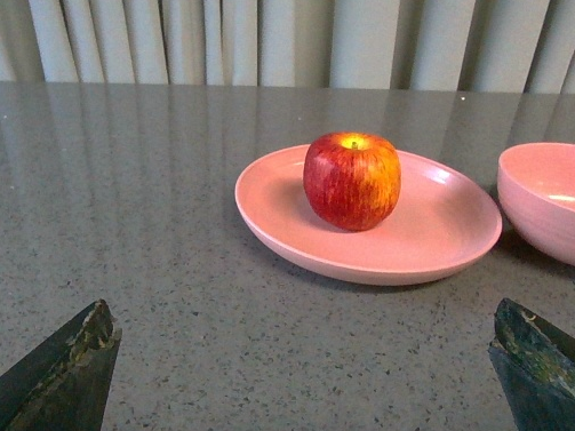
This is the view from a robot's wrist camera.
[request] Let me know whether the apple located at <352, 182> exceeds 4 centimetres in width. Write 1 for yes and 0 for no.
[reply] 1
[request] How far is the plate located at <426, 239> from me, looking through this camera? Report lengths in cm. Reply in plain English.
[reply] Around 33.3 centimetres.
